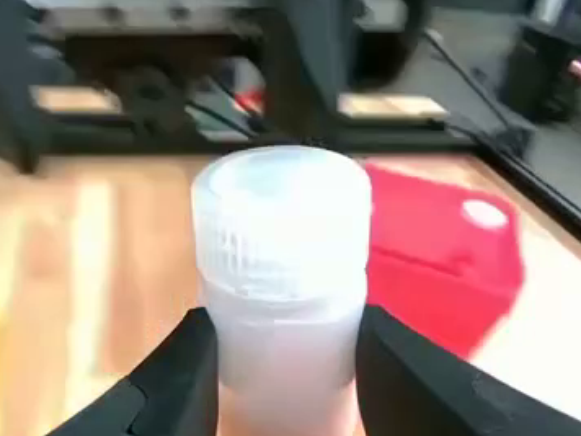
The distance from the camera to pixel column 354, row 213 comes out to 0.3 ft.
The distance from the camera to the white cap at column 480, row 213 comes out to 1.3 ft.
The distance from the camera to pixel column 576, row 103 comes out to 10.8 ft.
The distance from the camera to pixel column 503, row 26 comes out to 16.1 ft.
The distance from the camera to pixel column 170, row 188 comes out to 1.6 ft.
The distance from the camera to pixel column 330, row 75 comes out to 0.4 ft.
